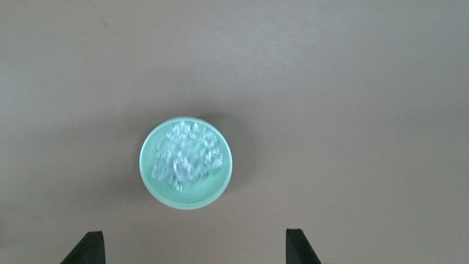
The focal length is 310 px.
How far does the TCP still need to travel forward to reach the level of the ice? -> About 308 millimetres.
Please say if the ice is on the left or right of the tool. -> Left.
